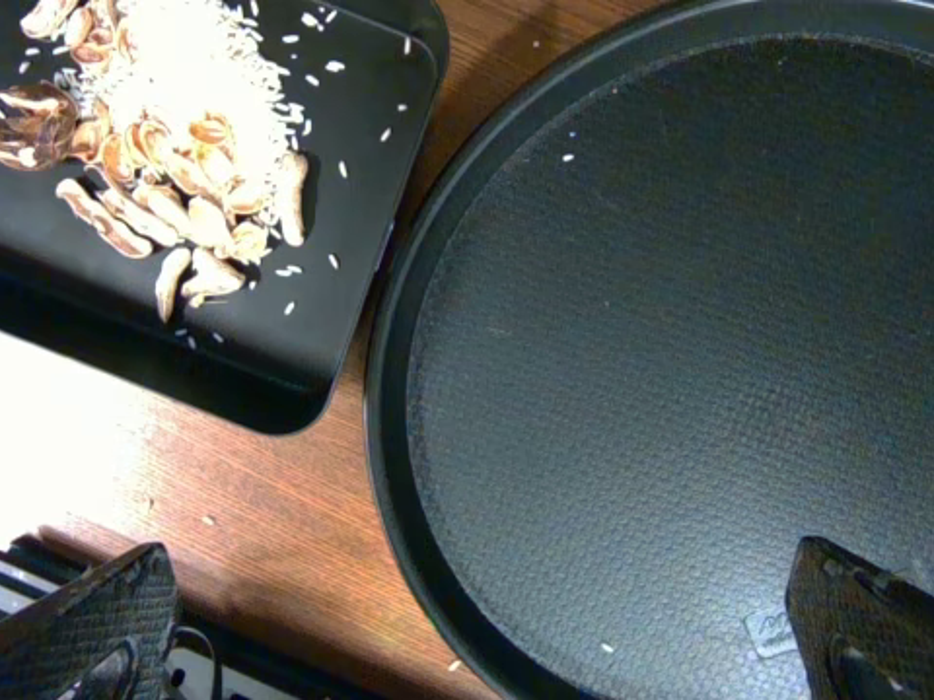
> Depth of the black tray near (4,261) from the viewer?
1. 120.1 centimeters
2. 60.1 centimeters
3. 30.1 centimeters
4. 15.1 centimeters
3. 30.1 centimeters
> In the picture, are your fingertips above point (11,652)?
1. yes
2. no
1. yes
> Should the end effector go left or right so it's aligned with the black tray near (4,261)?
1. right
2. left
2. left
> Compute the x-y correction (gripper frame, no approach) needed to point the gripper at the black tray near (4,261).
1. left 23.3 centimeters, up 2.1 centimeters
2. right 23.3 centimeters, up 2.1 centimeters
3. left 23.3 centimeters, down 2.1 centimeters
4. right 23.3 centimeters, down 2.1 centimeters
3. left 23.3 centimeters, down 2.1 centimeters
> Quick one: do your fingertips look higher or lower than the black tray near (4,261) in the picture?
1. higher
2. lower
2. lower
